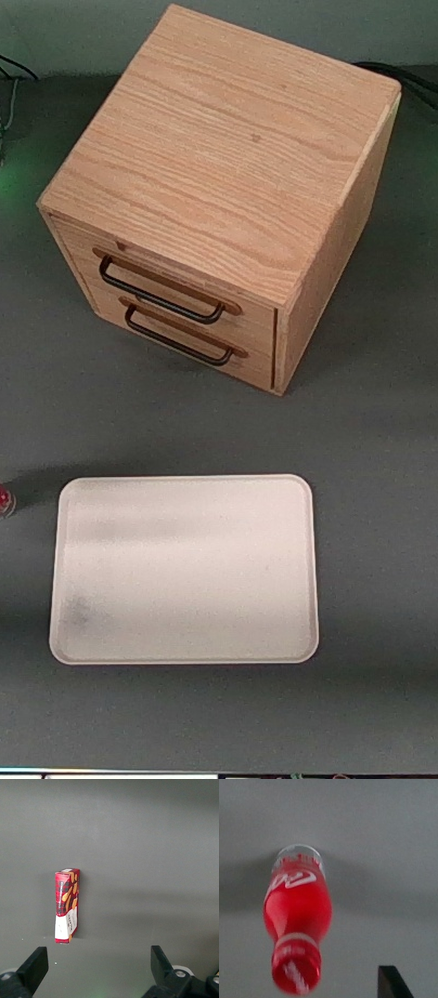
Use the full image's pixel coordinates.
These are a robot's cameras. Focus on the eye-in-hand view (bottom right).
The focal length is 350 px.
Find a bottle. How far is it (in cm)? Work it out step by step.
Pixel: (295, 910)
Edges: (264, 920), (331, 920)
Apparent size = 331 - 264 = 67 px
Physical size ≈ 4.7 cm
Distance from the camera = focal length × physical size / apparent size = 350 × 4.7 / 67 = 24.6 cm
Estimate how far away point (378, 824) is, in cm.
35.1
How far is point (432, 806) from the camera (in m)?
0.346
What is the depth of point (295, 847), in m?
0.356
